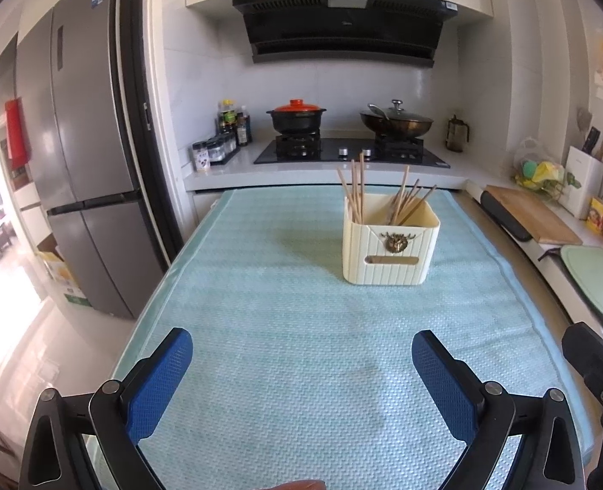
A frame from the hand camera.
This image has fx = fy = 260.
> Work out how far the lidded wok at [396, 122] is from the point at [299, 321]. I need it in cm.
Somewhere around 84.0 cm.
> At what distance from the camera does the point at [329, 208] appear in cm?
73.0 cm or so.
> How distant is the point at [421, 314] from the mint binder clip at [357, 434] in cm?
I don't see the mint binder clip anywhere in the frame.
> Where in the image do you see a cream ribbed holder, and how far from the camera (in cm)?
[390, 247], 41.4 cm
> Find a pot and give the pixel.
[296, 116]
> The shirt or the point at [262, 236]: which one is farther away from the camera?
I'd need a view that shows the shirt, and this one doesn't.
